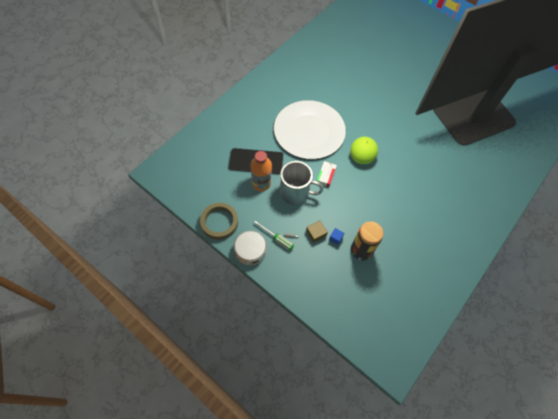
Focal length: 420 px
### Which is the more distant of the box near column 326, row 174 and pixel column 323, row 43?
pixel column 323, row 43

### between pixel column 353, row 2 and pixel column 286, row 172 which is further from camera
pixel column 353, row 2

### Which one is more distant from the lens: pixel column 333, row 109 or the can near column 250, row 247?
pixel column 333, row 109

### camera to pixel column 364, row 216 distance pls
Answer in feet. Leave out the unit.
3.8

### Between the phone near column 246, row 155 and pixel column 44, row 328, which is further from where the shot was taken?
pixel column 44, row 328

